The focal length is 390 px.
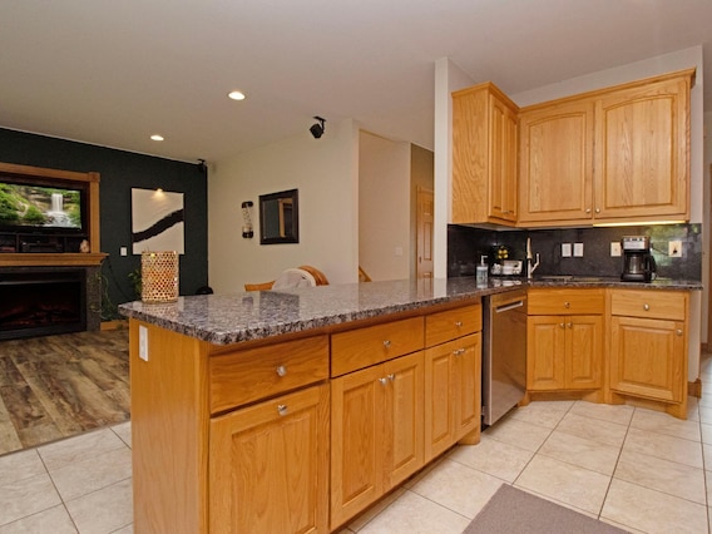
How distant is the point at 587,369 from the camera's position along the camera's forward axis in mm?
2749

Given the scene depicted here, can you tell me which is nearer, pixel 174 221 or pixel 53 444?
pixel 53 444

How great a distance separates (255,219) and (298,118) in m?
1.88

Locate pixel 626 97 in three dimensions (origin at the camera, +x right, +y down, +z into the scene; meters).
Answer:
(2.01, -1.27, 2.83)

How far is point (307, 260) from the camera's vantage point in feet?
16.9

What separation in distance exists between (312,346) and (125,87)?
12.2 ft

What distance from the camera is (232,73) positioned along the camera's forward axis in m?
3.43

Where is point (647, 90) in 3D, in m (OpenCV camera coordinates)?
(2.12, -1.28, 2.75)

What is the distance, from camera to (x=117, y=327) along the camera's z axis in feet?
19.3

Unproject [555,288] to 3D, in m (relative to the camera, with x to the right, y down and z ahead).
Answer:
(1.43, 0.16, 2.73)

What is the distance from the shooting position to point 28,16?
2.68m

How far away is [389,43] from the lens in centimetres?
286

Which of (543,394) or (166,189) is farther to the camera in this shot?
(166,189)

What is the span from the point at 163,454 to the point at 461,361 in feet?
4.56

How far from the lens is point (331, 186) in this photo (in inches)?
189

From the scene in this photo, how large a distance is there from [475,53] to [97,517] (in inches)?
141

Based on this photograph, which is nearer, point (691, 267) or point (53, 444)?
point (53, 444)

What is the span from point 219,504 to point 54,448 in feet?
6.05

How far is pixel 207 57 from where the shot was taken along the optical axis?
3.15 meters

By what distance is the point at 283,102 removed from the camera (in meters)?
4.08

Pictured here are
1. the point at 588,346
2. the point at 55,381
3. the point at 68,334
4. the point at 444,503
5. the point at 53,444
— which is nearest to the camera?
the point at 444,503

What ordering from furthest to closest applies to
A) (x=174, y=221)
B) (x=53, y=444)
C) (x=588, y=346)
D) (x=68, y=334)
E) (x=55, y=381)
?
(x=174, y=221) → (x=68, y=334) → (x=55, y=381) → (x=588, y=346) → (x=53, y=444)

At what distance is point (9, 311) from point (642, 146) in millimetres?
7060
